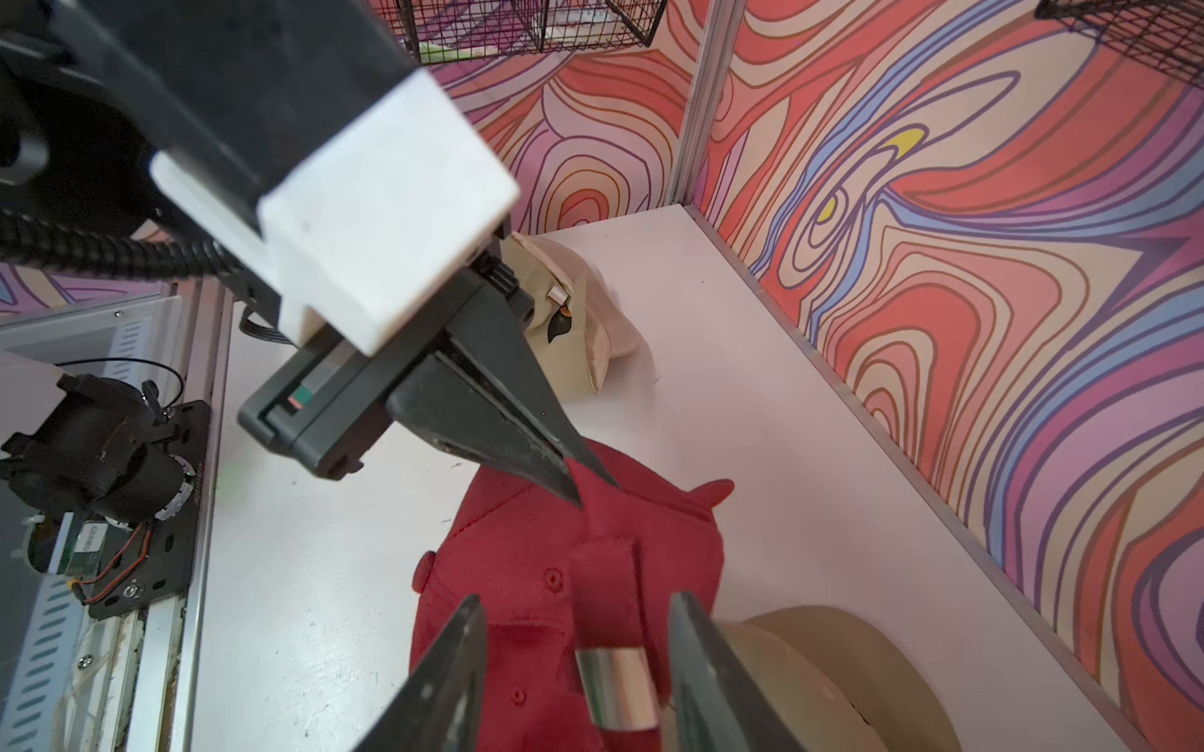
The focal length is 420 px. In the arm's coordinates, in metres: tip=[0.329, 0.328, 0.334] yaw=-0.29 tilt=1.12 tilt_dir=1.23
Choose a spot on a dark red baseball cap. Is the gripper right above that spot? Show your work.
Dark red baseball cap: at (554, 559)
Spot straight below the gripper: (573, 636)
Error right in the picture ≈ -0.005 m
Error up in the picture ≈ 0.025 m
Picture right, in the arm's axes = (cos(yaw), sin(yaw)) = (cos(-0.29), sin(-0.29)) = (0.958, -0.286)
Picture up, in the arm's axes = (-sin(yaw), cos(yaw)) = (0.286, 0.958)
Move = error right × picture right + error up × picture up = -0.005 × (0.958, -0.286) + 0.025 × (0.286, 0.958) = (0.002, 0.025) m
Goal = tip + move = (0.329, 0.328) + (0.002, 0.025) = (0.331, 0.353) m
Distance to move = √(0.002² + 0.025²) = 0.025 m
Lined up (within 0.02 m)? 0.025 ≥ 0.02, so no
